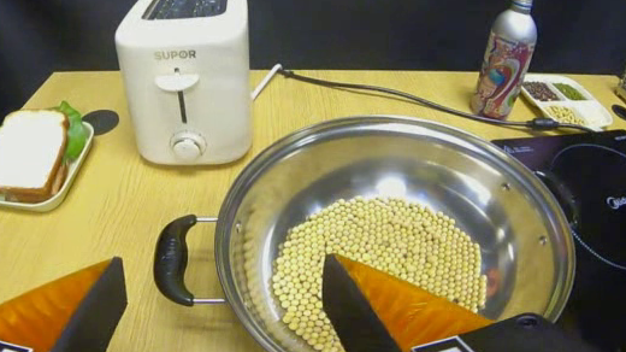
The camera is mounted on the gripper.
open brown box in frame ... no
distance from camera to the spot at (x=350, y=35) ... 618 millimeters
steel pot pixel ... (x=391, y=242)
